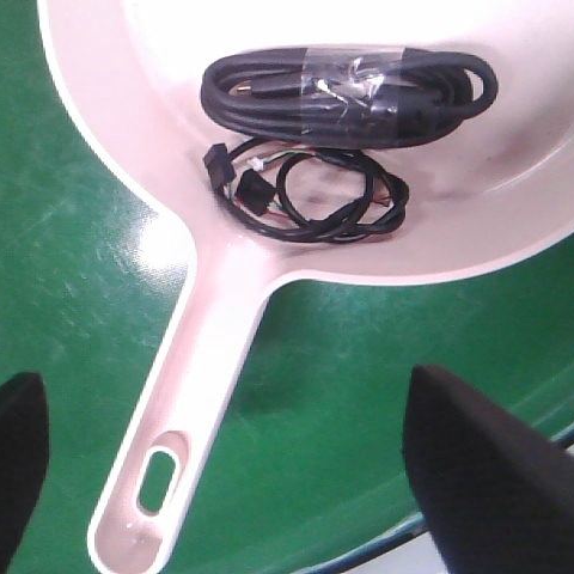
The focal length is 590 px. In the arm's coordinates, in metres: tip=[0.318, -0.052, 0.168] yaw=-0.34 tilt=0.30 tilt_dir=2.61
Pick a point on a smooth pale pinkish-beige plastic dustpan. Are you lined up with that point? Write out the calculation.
Smooth pale pinkish-beige plastic dustpan: pixel (531, 71)
Spot straight below the gripper: (294, 277)
Error right in the image ≈ 0.072 m
Error up in the image ≈ 0.066 m
Image right, in the arm's axes = (cos(yaw), sin(yaw)) = (cos(-0.34), sin(-0.34)) = (0.943, -0.333)
Image up, in the arm's axes = (-sin(yaw), cos(yaw)) = (0.333, 0.943)
Move = error right × image right + error up × image up = 0.072 × (0.943, -0.333) + 0.066 × (0.333, 0.943) = (0.090, 0.038) m
Goal = tip + move = (0.318, -0.052) + (0.090, 0.038) = (0.408, -0.014) m
Length of the move = √(0.090² + 0.038²) = 0.098 m
Lined up (within 0.02 m)? 0.098 ≥ 0.02, so no
